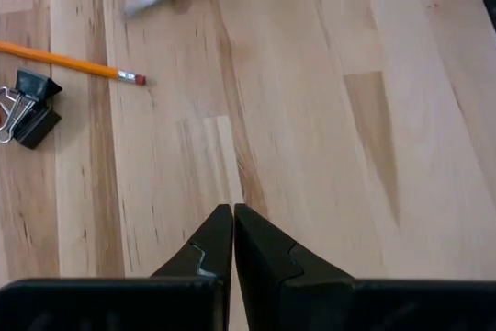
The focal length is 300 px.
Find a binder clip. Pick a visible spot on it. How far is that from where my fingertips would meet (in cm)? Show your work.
Where the fingertips would meet: at (238, 220), depth ≈ 11.0 cm
Binder clip: at (31, 119), depth ≈ 20.1 cm
Forward = object depth - fingertip depth = 20.1 - 11.0 = 9.1 cm
Right of the fingertips ≈ -13.2 cm
Down from the fingertips ≈ -5.2 cm
Straight-line distance = sqrt(forward^2 + right^2 + down^2) = sqrt(9.1^2 + (-13.2)^2 + (-5.2)^2) = 16.9 cm
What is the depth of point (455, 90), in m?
0.215
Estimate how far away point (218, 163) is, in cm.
20.2
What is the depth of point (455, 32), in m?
0.226
